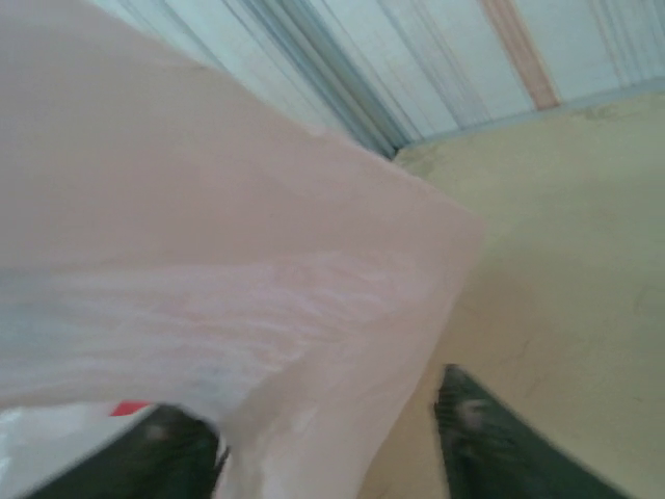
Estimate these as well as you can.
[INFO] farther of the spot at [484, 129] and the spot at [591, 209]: the spot at [484, 129]
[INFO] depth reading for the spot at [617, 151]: 37 cm
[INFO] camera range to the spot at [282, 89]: 67 cm
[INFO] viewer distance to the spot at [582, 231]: 34 cm
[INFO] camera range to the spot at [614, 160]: 37 cm
